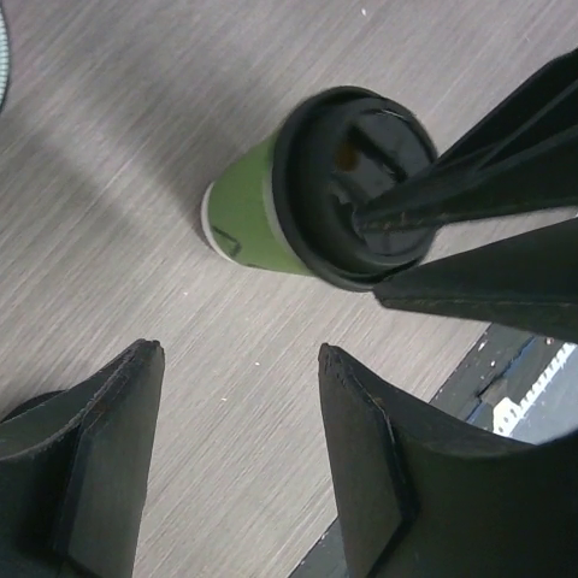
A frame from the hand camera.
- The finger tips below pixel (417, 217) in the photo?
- yes
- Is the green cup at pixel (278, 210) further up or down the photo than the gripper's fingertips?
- up
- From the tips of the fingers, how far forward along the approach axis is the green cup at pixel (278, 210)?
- roughly 5.8 centimetres
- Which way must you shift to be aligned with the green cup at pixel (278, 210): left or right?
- right
